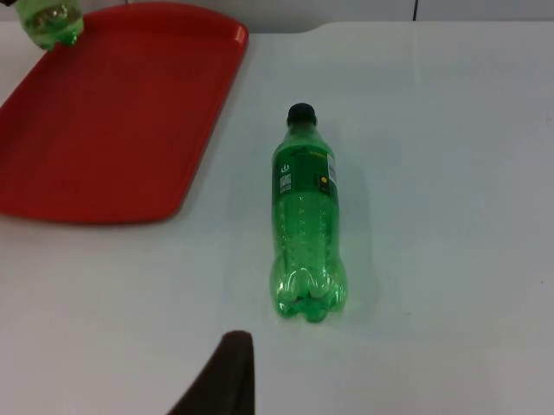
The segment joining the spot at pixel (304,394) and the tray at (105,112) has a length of 41.4 cm.
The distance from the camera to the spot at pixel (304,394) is 39.7 cm.
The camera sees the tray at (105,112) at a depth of 63.0 cm.
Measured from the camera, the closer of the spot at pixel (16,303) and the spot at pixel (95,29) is the spot at pixel (16,303).
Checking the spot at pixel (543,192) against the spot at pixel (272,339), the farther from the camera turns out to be the spot at pixel (543,192).
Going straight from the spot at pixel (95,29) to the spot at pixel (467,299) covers 61.5 cm.
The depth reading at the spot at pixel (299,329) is 43.2 cm.
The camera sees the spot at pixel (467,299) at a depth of 43.9 cm.
